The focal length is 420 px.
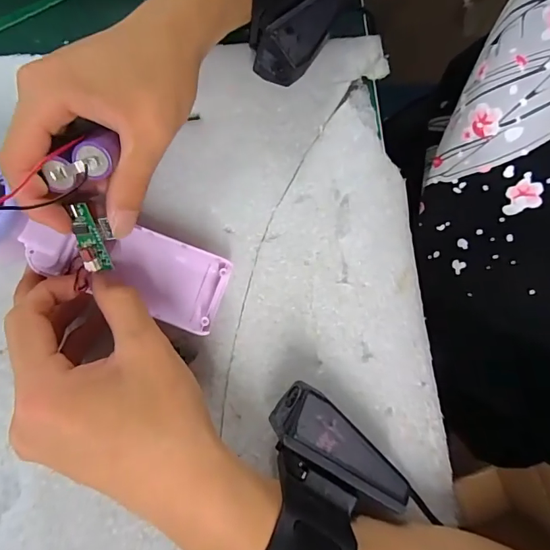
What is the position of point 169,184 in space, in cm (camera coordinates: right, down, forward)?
(-6.5, -5.6, 25.0)

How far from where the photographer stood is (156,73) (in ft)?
0.614

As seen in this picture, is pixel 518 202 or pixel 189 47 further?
pixel 518 202

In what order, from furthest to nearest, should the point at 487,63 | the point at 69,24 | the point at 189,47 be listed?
1. the point at 69,24
2. the point at 487,63
3. the point at 189,47

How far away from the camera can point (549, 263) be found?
0.756 feet

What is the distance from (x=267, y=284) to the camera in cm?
25.4

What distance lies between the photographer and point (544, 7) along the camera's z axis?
19.7 cm

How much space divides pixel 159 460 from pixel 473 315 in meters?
0.197

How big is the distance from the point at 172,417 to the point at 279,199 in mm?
139

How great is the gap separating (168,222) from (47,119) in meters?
0.094

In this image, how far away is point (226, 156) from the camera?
0.844 feet

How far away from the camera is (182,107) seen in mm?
198

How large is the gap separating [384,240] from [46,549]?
25.1cm

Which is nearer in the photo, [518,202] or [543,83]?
[543,83]

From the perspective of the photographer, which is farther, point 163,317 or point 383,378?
point 383,378

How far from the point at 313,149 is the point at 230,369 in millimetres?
142

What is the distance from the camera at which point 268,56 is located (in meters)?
0.235

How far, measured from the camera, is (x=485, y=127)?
0.768ft

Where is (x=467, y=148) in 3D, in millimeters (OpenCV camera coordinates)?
(108, -73, 245)

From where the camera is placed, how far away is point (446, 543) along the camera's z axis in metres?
0.227

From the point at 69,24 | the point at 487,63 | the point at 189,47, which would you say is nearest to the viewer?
the point at 189,47

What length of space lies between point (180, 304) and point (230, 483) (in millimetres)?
95

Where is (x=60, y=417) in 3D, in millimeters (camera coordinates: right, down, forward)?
(-85, 56, 167)
